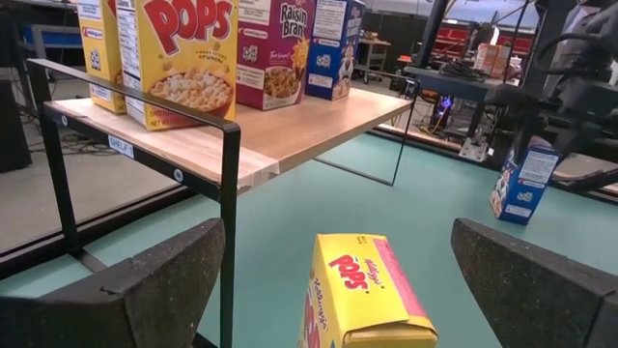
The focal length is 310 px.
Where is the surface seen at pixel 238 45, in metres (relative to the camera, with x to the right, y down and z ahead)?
(-0.071, -0.127, 0.300)

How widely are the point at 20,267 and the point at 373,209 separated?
0.406m

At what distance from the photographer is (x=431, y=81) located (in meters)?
1.125

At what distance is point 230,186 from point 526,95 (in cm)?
44.6

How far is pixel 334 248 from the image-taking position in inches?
6.69

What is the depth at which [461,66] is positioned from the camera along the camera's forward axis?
1.167 metres

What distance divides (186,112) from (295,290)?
0.207 m

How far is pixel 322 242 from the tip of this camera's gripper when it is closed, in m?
0.069

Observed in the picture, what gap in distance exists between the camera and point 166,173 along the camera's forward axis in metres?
0.190

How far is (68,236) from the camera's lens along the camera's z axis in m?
0.304

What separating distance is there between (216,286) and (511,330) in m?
0.258

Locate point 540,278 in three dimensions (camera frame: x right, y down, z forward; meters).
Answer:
(0.052, 0.023, 0.071)

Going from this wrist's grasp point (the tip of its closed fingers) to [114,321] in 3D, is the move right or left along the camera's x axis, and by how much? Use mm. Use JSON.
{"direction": "left", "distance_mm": 46}

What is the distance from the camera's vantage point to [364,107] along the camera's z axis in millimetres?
391

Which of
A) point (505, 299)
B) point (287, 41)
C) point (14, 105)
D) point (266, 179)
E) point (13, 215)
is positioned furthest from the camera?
point (14, 105)

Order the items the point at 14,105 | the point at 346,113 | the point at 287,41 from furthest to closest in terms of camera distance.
the point at 14,105 > the point at 346,113 > the point at 287,41

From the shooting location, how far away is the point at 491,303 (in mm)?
87

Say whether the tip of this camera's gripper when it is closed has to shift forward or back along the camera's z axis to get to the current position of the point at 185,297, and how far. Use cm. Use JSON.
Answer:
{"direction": "back", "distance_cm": 2.9}

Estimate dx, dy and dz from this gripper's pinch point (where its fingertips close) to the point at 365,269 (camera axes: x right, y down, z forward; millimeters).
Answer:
(17, 26, 46)

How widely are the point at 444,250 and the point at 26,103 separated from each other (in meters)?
3.924

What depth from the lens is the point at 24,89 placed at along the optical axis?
290.5 cm

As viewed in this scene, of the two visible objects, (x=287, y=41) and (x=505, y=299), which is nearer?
(x=505, y=299)

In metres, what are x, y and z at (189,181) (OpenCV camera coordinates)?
(-0.070, 0.002, 0.179)

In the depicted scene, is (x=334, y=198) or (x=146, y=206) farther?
(x=334, y=198)

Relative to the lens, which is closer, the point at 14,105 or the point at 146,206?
the point at 146,206

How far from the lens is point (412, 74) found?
3.833 ft

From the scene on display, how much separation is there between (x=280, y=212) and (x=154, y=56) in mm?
268
